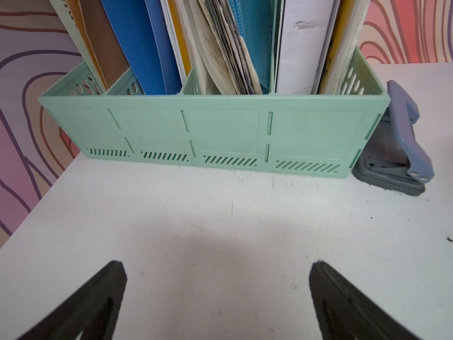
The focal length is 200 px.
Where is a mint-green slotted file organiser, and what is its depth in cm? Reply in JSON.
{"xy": [296, 134], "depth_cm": 17.3}
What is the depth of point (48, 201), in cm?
23.4
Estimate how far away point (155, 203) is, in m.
0.213
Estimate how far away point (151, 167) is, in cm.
24.6
